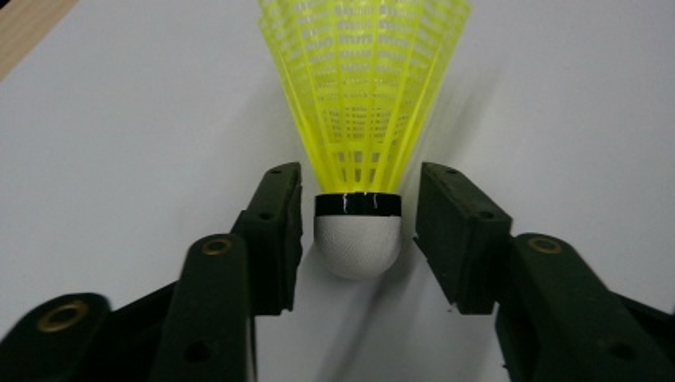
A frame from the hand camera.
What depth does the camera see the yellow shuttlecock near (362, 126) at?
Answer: 85 millimetres.
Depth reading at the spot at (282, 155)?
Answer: 134 millimetres.
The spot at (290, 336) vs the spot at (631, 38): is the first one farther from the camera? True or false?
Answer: False.
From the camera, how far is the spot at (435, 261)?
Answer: 90 millimetres.
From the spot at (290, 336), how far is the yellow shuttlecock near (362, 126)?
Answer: 69 millimetres.
